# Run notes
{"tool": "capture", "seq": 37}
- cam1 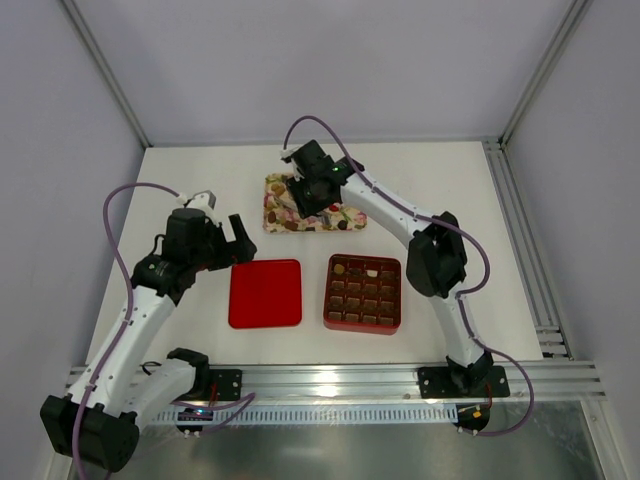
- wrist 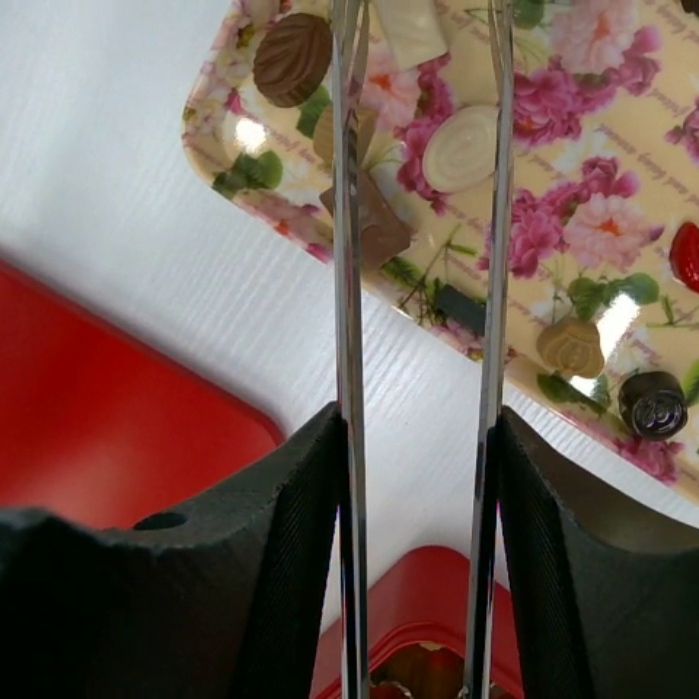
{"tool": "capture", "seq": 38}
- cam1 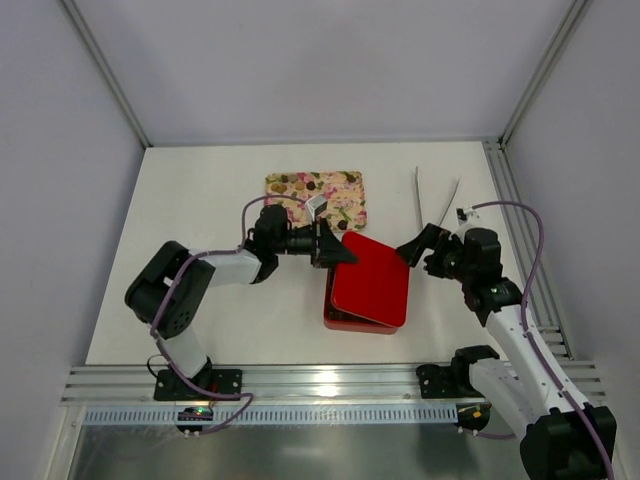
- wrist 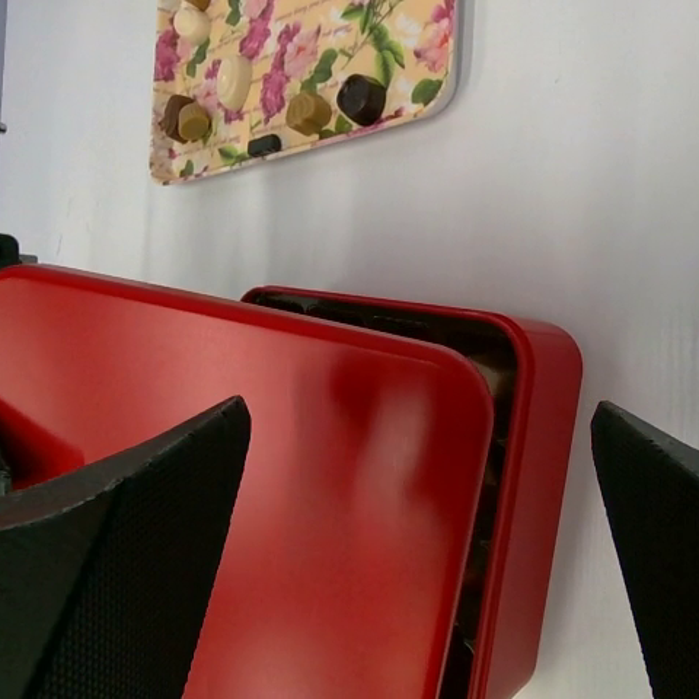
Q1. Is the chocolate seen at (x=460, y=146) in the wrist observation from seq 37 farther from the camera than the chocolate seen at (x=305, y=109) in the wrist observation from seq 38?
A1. Nope

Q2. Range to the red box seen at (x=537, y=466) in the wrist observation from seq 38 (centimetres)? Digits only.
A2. 23.0

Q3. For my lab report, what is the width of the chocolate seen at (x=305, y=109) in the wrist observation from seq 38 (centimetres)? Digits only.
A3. 2.6

